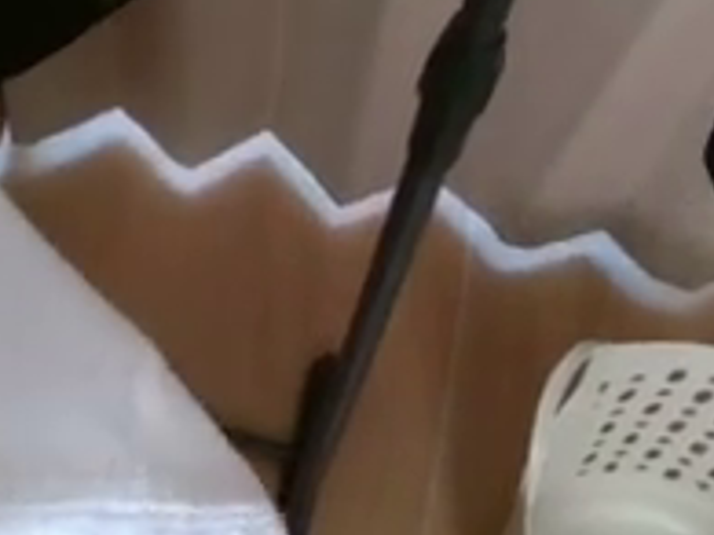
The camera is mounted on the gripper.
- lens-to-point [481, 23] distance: 1.7 ft
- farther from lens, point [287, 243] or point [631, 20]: point [287, 243]
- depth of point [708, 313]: 4.9 ft
